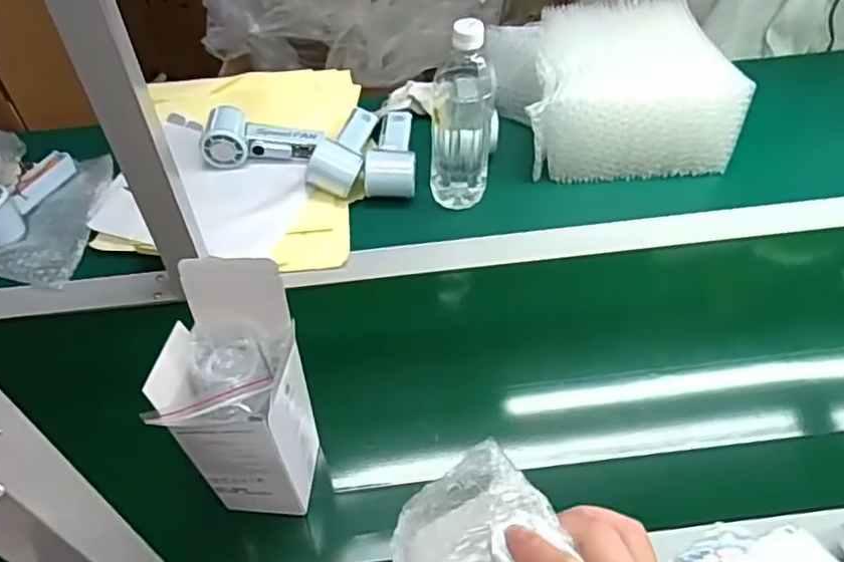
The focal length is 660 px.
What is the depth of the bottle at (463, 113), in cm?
73.7
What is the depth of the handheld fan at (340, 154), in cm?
82.5
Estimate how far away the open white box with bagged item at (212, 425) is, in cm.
50.7
